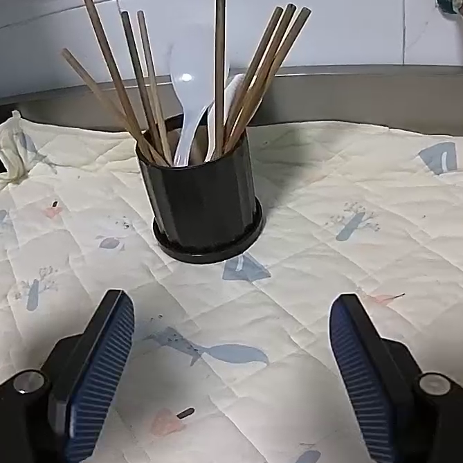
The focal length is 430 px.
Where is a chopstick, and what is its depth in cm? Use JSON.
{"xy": [156, 103], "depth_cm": 40.8}
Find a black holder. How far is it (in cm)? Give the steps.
Position in the image: (205, 205)
Endpoints: (153, 212), (254, 191)
Span in pixels = sqrt((254 - 153)^2 + (212 - 191)^2) = 103 px
Real span ≈ 9.6 cm
Distance from the camera = focal length * real span / span in pixels = 430 * 9.6 / 103 = 40.1 cm
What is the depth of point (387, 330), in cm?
31.1
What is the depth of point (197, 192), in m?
0.36
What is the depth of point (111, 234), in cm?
45.5
